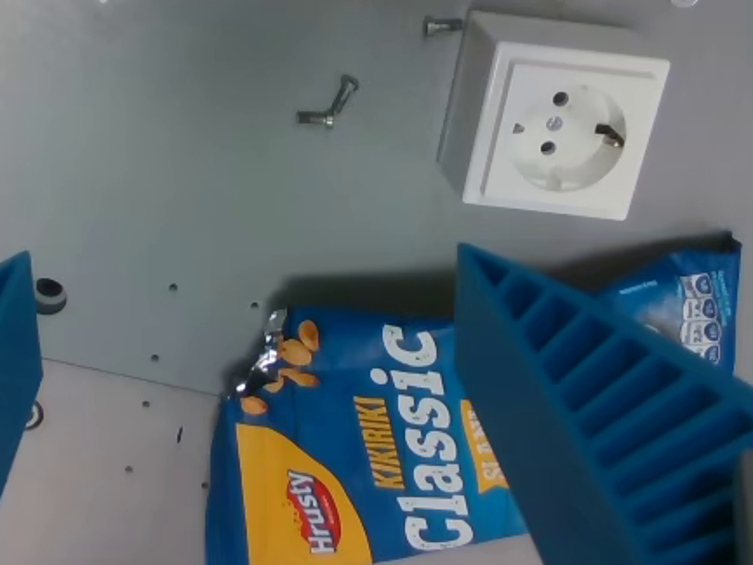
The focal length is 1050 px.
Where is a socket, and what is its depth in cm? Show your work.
Location: (553, 101)
Opposite edges: (449, 104), (651, 128)
Size in pixels = √((651 − 449)² + (128 − 104)²) = 203 px
Physical size ≈ 7.4 cm
Depth = focal length × physical size / size in pixels = 1050 × 7.4 / 203 = 38.3 cm
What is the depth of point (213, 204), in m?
0.443
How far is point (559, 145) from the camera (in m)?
0.396
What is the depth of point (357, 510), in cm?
45.9
